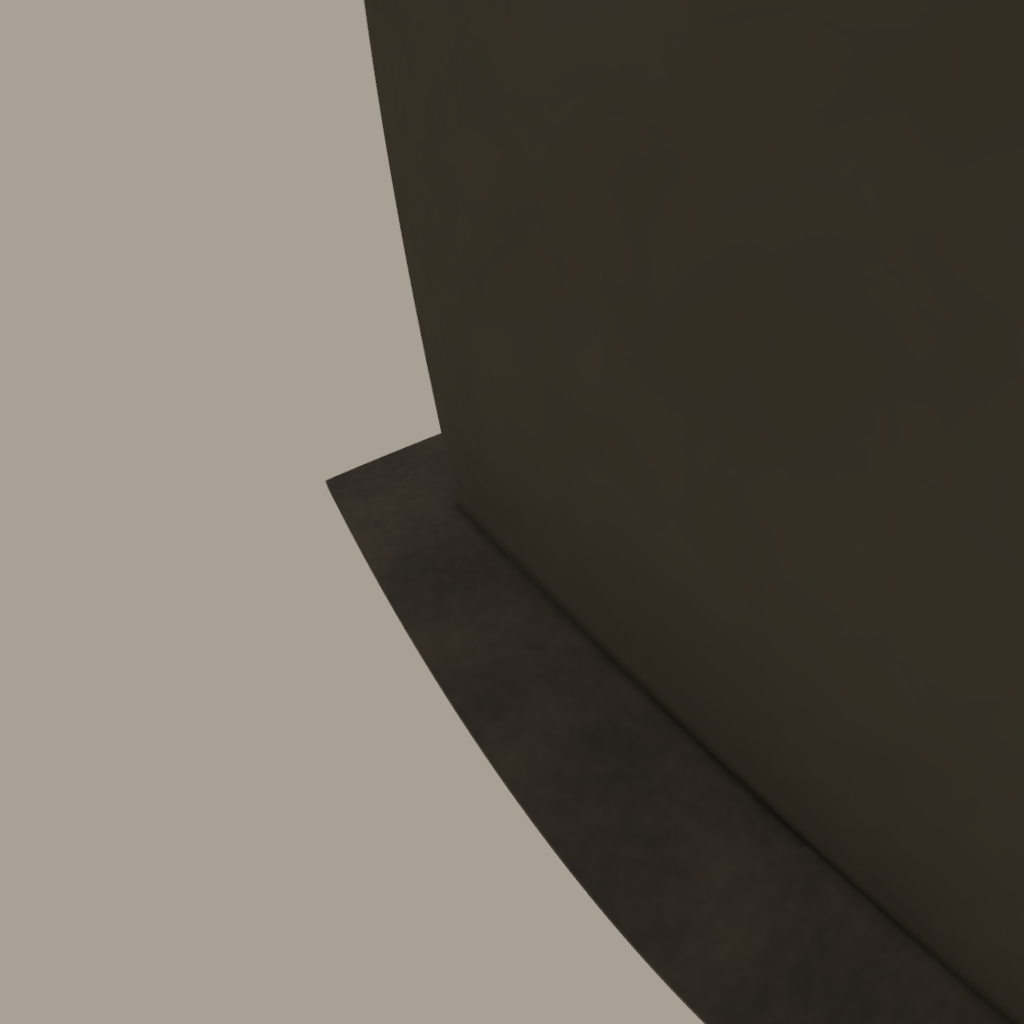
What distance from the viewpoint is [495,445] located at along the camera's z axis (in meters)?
1.392

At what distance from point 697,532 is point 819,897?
88.2 centimetres

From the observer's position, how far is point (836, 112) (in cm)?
28.5

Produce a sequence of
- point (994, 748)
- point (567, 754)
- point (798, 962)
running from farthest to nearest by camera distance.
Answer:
point (567, 754) → point (798, 962) → point (994, 748)

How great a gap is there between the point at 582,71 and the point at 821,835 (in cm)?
148.7

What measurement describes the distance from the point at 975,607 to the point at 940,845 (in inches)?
19.39

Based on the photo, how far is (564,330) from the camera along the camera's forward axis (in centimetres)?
87.5

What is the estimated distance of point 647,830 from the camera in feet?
2.893

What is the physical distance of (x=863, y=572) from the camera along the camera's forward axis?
510 mm

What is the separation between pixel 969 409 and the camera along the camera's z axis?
31.8cm

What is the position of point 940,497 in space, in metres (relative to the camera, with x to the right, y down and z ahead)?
(0.472, -0.016, 0.380)

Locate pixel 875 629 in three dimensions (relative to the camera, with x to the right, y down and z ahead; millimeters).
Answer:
(498, 161, 513)

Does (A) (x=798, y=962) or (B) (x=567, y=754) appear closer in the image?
(A) (x=798, y=962)

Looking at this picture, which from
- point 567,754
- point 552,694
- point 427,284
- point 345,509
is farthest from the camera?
point 345,509

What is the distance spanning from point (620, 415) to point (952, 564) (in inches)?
23.67

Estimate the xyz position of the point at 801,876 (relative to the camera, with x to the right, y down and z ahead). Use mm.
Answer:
(634, 799, 701)

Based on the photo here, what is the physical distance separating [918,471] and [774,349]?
231 millimetres

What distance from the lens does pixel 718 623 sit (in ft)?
2.708

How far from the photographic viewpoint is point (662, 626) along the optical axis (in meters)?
1.001

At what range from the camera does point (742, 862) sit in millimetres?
770

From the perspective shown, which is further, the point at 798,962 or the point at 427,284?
the point at 427,284

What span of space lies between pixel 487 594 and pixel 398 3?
5.946 ft

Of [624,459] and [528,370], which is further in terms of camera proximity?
[528,370]
